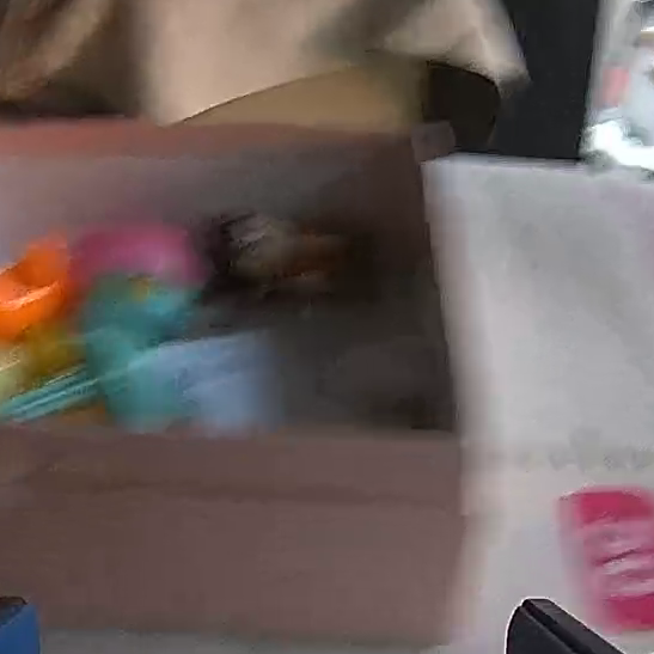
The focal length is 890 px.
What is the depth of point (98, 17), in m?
0.654
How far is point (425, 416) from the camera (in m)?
0.271
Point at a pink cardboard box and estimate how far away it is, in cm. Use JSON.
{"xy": [321, 532], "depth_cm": 20.0}
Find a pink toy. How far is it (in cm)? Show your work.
Pixel: (162, 251)
Edge pixels: (73, 260), (199, 253)
Apparent size = √((199 - 73)² + (260 - 253)²) = 126 px
Physical size ≈ 4.9 cm
Distance = focal length · physical size / apparent size = 890 · 4.9 / 126 = 34.6 cm
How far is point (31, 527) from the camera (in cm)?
20.9
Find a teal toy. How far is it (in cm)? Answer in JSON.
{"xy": [115, 371], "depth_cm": 25.9}
